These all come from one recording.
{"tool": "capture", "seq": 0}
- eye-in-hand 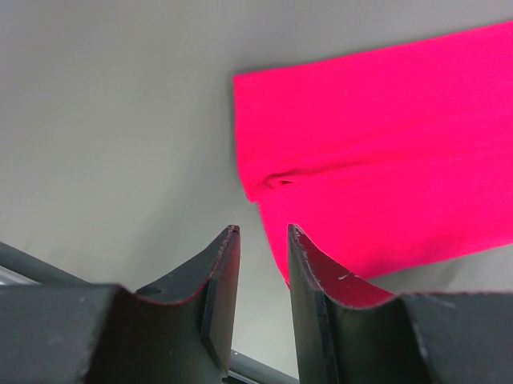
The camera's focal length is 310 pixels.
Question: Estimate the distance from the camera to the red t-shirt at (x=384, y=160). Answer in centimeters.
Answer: 28.1

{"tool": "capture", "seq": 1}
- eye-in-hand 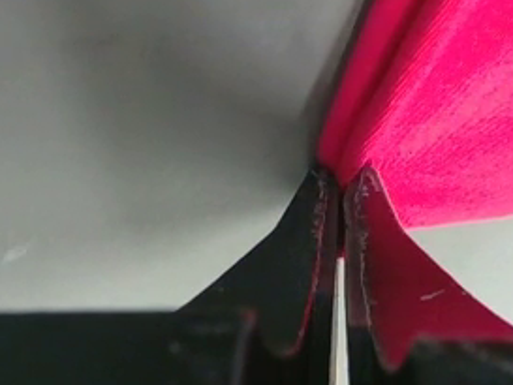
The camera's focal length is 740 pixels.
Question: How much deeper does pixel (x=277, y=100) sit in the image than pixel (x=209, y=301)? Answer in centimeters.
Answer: 4.2

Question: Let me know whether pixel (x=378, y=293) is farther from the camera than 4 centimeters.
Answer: Yes.

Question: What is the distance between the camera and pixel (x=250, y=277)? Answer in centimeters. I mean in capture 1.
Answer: 9.3

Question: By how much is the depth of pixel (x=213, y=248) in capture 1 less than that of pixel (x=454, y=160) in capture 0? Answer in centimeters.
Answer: 13.4

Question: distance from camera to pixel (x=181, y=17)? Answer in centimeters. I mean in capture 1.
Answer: 10.8

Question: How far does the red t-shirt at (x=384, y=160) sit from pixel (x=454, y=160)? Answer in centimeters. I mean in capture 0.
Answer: 6.8

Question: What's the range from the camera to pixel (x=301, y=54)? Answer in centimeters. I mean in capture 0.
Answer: 26.3

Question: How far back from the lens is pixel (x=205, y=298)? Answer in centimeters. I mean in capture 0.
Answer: 7.1

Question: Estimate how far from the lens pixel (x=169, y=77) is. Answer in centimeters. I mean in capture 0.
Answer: 26.2

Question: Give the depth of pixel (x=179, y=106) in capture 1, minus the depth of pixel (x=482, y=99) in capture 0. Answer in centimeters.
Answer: -15.2

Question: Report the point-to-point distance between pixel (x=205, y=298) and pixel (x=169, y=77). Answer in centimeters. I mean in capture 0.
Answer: 23.5

